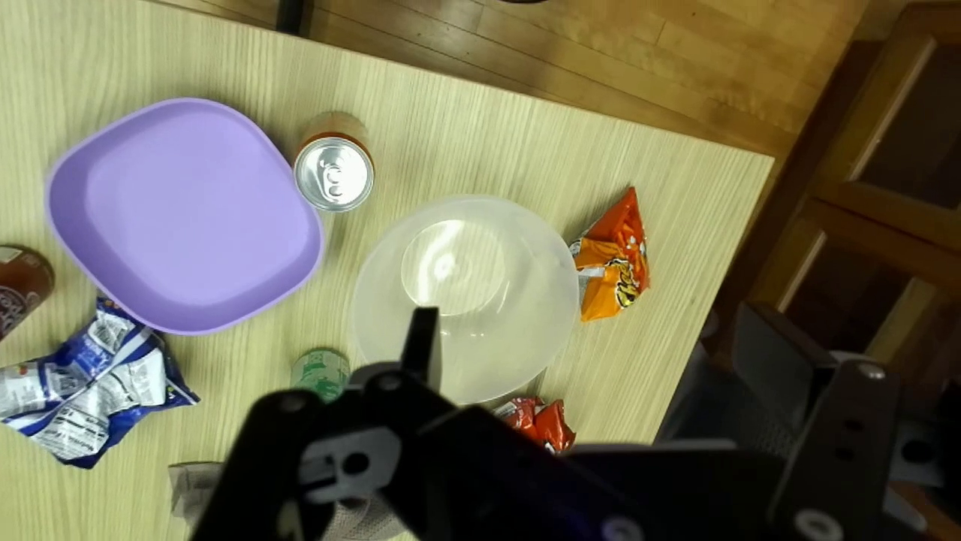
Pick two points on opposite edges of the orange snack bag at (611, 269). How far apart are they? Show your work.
Physical span ≈ 9.8 cm
Opposite edges: (603, 214), (618, 313)
Span in the image = √((618 − 603)² + (313 − 214)²) = 100 px
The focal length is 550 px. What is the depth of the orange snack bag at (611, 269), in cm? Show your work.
Depth = focal length × physical span / span in the image = 550 × 9.8 / 100 = 53.9 cm
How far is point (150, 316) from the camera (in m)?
0.473
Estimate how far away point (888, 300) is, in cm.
113.1
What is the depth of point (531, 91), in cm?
122.6
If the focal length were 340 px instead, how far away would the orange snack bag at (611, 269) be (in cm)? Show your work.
Depth = focal length × physical span / span in the image = 340 × 9.8 / 100 = 33.3 cm
